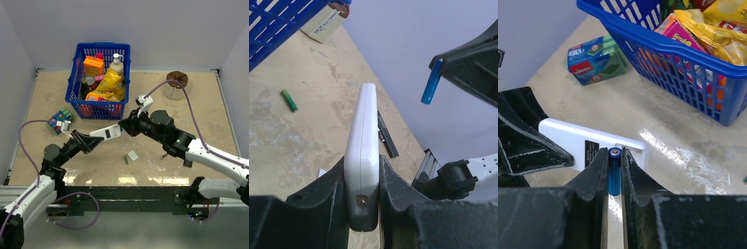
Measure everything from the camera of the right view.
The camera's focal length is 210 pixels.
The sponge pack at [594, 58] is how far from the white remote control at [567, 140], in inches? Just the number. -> 10.7
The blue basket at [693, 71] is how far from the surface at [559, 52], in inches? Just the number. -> 19.0
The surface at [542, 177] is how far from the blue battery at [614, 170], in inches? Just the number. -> 15.1
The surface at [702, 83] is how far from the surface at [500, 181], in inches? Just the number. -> 16.9
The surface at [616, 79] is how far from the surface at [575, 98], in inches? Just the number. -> 4.6
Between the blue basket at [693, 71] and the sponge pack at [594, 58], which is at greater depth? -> sponge pack
